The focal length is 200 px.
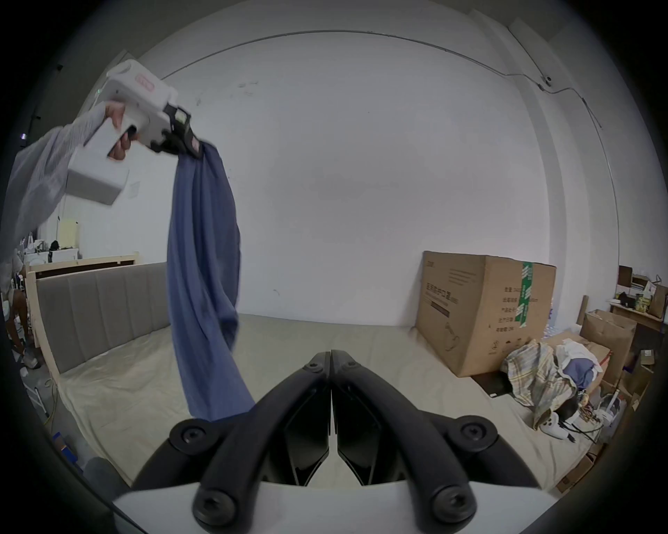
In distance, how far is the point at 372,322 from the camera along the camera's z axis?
122.7 centimetres

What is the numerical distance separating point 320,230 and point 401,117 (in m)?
1.004

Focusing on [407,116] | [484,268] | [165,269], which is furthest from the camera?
[407,116]

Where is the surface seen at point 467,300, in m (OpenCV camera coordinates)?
(0.533, 0.133, 0.669)

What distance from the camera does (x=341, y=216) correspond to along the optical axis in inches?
46.20

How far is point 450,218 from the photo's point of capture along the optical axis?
3.725 ft

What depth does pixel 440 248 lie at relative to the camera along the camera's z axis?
116.2cm

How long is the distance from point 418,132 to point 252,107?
1240mm

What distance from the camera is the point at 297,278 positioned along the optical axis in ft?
3.995

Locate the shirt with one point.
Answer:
(204, 274)

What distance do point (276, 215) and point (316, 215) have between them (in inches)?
9.91

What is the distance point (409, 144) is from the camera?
1.096m

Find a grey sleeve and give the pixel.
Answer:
(39,180)

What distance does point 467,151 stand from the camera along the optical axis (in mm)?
1070

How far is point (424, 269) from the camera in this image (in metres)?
1.154

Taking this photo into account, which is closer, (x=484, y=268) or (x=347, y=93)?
(x=484, y=268)

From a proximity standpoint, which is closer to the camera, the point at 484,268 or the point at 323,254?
the point at 484,268

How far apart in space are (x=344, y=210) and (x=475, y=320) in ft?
3.001

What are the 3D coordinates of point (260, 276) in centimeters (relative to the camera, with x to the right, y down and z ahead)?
(-48.1, 5.8, 122.7)
